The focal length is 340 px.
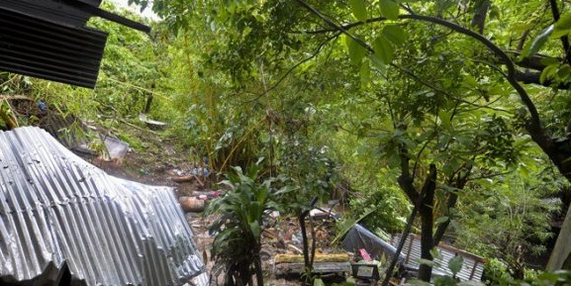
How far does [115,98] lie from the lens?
21.7ft

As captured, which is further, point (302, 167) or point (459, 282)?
point (302, 167)

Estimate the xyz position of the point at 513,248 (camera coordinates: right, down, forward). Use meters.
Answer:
(4.13, 1.93, 6.42)

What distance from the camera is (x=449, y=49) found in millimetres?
2032

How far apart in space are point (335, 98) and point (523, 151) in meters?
1.40

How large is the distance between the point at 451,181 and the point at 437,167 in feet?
0.64

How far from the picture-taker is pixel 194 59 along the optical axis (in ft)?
16.8

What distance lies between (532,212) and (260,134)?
547cm

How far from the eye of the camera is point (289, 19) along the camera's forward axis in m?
1.82

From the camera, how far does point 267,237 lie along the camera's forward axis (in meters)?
5.53

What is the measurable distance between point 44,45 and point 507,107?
9.12 ft

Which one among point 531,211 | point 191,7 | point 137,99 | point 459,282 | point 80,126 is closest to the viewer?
point 459,282

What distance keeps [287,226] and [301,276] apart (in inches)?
89.7

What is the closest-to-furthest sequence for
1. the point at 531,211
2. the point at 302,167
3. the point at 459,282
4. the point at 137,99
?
the point at 459,282, the point at 302,167, the point at 531,211, the point at 137,99

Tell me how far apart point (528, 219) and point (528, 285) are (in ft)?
23.3

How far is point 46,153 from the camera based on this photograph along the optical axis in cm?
290

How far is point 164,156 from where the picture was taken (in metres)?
7.70

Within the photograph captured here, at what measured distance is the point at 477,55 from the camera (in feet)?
6.49

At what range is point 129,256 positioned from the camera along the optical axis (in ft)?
9.00

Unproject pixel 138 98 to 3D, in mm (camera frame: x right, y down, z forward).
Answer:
(-3593, -1084, 8233)

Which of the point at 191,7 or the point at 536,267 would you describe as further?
the point at 536,267

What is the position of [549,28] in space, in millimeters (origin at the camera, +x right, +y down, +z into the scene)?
(540, -235, 735)

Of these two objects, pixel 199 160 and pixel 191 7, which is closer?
pixel 191 7
